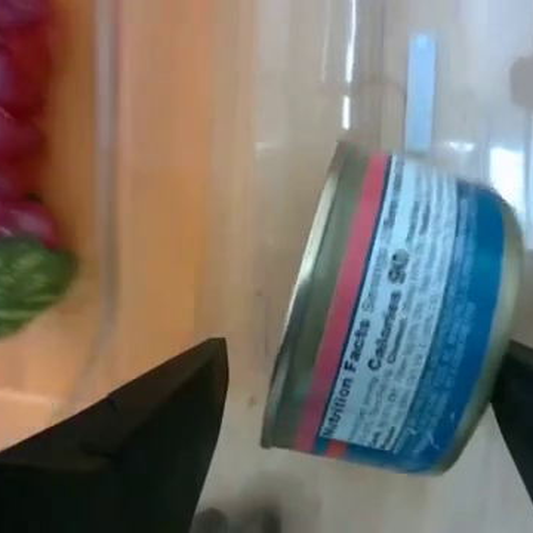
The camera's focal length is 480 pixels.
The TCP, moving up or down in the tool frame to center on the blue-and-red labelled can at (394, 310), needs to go 1.7 cm up.
